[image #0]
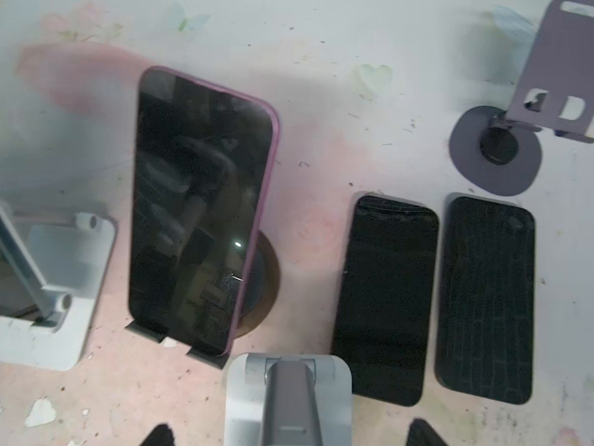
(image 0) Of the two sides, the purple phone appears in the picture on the left.
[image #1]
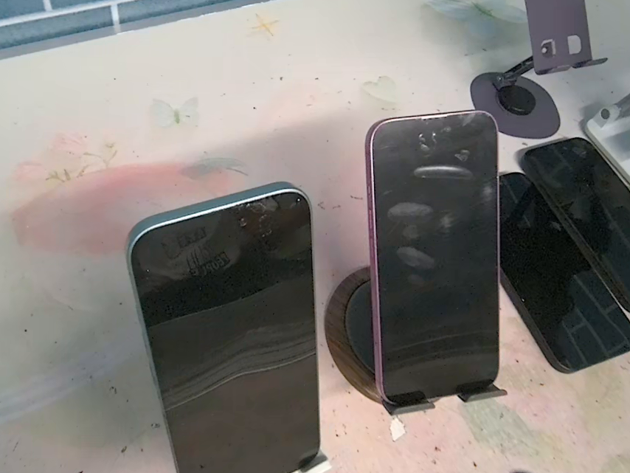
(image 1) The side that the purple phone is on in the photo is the right.
